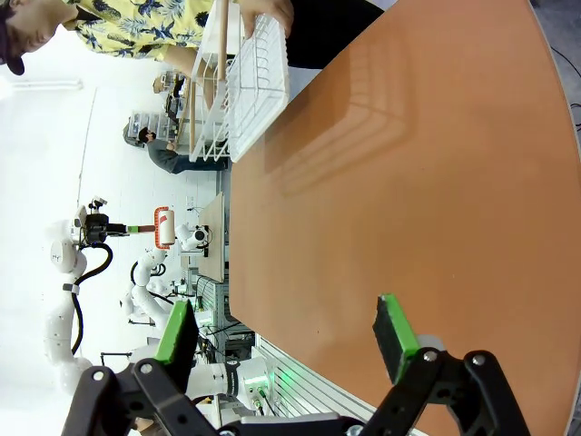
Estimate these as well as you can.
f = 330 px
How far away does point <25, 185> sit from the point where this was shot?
It's roughly 288.6 centimetres from the lens.
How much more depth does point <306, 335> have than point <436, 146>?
Depth difference is 30.7 centimetres.
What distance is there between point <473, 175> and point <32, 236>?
About 403.0 centimetres apart.
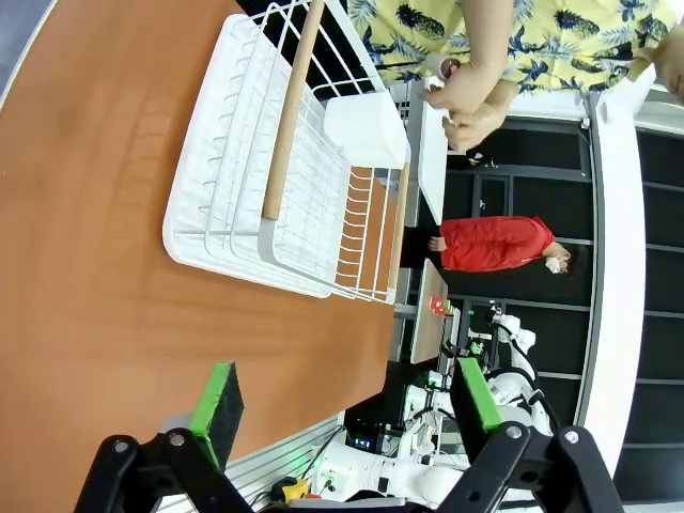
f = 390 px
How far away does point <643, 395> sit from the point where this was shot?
It's roughly 317.7 centimetres from the lens.
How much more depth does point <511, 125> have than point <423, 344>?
Depth difference is 279.0 centimetres.
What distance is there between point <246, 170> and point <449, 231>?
About 227.6 centimetres apart.
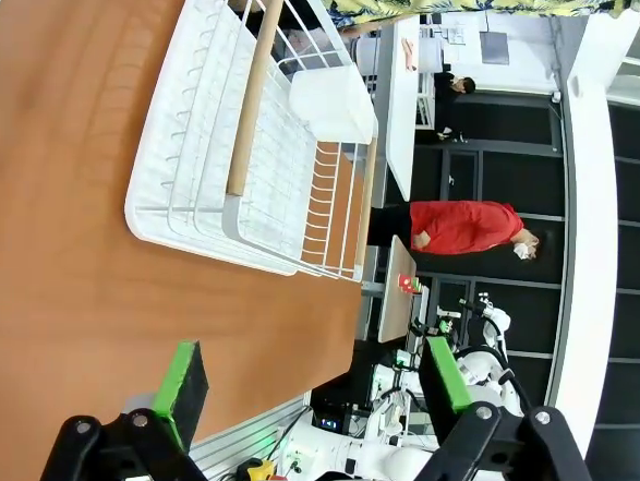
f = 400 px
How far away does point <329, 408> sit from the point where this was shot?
It's roughly 210.8 centimetres from the lens.
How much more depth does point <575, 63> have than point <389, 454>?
Depth difference is 262.8 centimetres.
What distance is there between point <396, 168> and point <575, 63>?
About 381.8 centimetres apart.
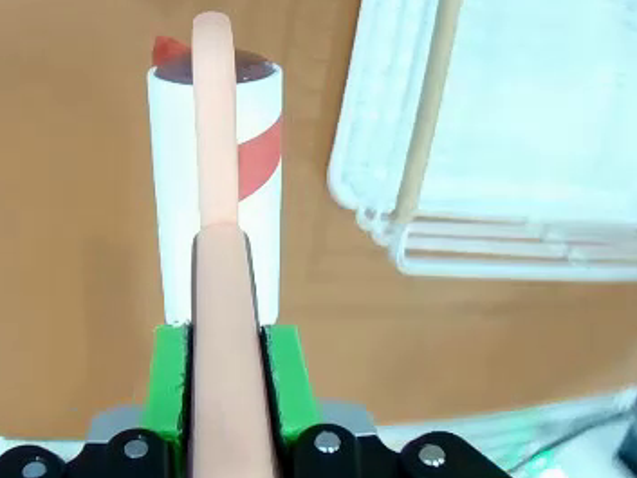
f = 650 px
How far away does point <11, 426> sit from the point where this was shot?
It's roughly 52.5 centimetres from the lens.
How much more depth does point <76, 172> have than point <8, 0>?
Depth difference is 6.7 centimetres.
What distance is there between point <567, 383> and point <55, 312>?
About 61.0 centimetres apart.
